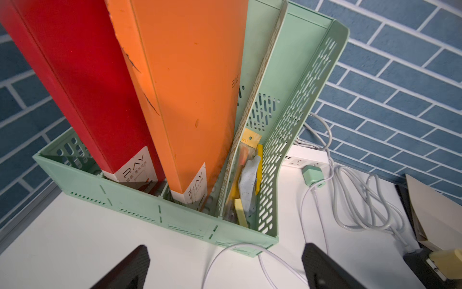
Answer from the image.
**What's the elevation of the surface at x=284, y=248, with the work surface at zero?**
0 mm

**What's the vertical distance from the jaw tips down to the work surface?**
189 mm

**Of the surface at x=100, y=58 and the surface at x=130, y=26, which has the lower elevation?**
the surface at x=100, y=58

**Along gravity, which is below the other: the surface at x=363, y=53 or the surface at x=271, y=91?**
the surface at x=271, y=91

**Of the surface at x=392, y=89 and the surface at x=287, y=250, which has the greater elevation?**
the surface at x=392, y=89

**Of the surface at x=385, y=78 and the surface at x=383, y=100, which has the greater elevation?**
the surface at x=385, y=78

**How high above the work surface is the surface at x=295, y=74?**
188 mm

